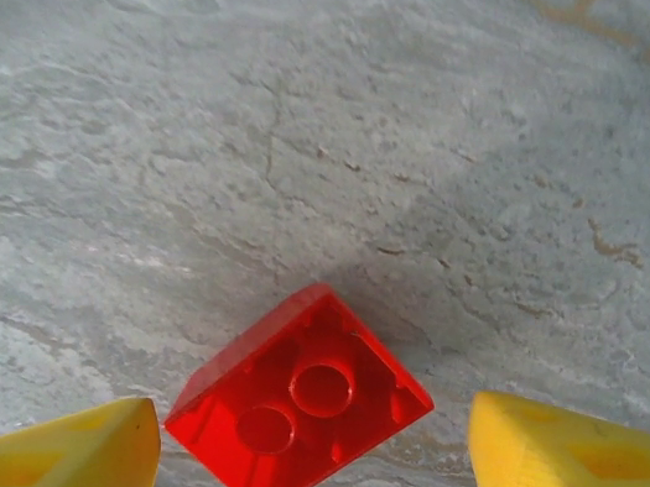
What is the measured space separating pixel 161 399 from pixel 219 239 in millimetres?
49

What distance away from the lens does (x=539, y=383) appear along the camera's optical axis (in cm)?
11.7

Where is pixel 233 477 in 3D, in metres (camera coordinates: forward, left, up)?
(0.104, 0.020, -0.051)

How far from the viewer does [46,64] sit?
103mm

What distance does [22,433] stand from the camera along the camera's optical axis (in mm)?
74

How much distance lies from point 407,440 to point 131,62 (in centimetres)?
11.2

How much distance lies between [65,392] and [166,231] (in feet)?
0.188

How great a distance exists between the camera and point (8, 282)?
12.1 centimetres

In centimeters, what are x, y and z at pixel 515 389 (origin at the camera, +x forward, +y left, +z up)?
(11.9, -4.6, -3.6)

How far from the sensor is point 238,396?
0.335ft

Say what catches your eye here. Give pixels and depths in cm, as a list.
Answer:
- red lego (297, 414): 10.1 cm

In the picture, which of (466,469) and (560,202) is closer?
(560,202)

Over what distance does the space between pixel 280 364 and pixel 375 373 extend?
0.065ft

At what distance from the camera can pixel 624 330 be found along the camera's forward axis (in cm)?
11.2

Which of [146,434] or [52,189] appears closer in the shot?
[146,434]

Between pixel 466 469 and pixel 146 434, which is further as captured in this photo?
pixel 466 469

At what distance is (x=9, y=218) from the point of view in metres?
0.115

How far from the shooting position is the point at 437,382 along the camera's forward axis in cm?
11.9
